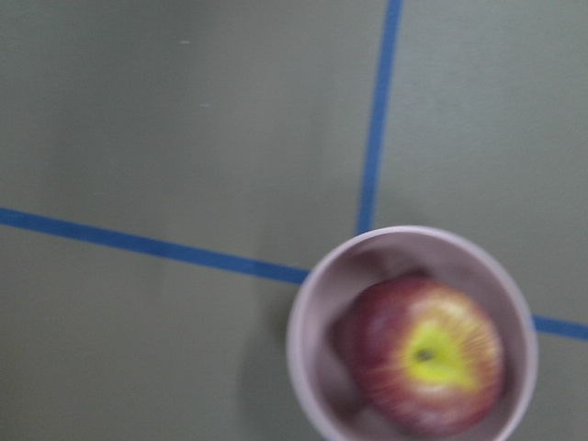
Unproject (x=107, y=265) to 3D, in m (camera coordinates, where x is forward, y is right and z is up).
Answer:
(0.255, -0.112, -0.026)

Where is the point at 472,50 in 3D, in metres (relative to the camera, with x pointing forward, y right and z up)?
(0.282, 0.118, 0.114)

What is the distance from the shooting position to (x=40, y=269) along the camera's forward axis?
254mm

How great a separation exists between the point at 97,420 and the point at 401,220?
21.6 centimetres

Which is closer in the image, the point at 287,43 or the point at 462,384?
the point at 462,384

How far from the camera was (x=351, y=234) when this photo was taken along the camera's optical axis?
26.5 cm

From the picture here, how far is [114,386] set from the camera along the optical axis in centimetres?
24.8

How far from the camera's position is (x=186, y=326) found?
0.829 ft

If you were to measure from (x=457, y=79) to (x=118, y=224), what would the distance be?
235 mm

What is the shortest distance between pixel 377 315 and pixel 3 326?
217mm

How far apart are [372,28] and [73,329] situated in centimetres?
26.4

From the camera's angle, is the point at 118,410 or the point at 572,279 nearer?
the point at 118,410

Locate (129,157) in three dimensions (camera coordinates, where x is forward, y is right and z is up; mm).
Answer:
(262, -101, 40)

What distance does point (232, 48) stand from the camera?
0.895 ft

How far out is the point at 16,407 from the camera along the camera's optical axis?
245 mm

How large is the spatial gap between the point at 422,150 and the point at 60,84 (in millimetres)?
232

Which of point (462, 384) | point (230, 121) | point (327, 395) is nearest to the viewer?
point (462, 384)

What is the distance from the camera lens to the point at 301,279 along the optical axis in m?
0.26

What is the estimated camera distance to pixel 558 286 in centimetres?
26.9

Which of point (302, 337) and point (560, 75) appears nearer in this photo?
point (302, 337)

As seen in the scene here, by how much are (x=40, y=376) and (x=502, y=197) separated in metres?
0.30

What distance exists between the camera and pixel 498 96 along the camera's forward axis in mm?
280

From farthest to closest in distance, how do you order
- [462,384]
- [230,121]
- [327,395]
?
[230,121]
[327,395]
[462,384]
